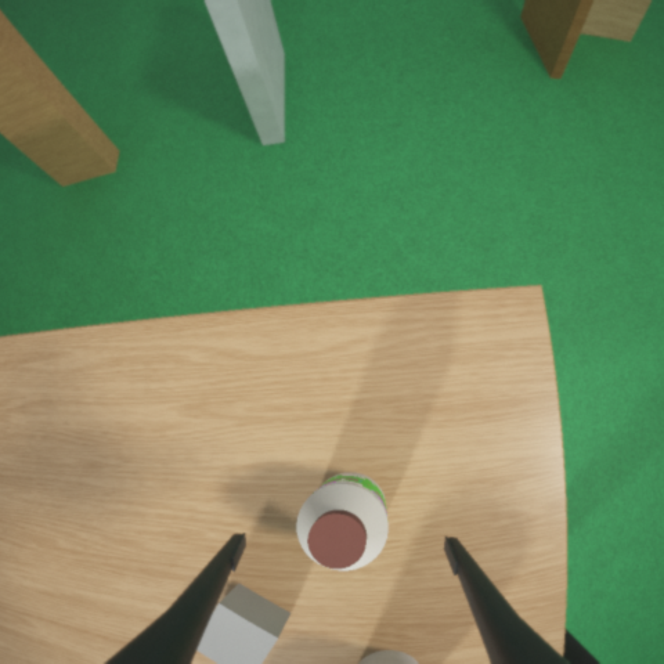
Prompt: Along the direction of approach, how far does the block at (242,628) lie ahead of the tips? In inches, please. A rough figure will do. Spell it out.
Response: Five inches

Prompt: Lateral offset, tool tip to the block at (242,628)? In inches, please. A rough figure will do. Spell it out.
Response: Left three inches

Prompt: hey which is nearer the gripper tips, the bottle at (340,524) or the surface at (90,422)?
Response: The bottle at (340,524)

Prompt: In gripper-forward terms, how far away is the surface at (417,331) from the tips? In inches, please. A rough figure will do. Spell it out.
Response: Eight inches

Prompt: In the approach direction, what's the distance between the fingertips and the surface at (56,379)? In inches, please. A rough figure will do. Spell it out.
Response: Nine inches

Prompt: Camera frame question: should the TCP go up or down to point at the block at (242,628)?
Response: Down

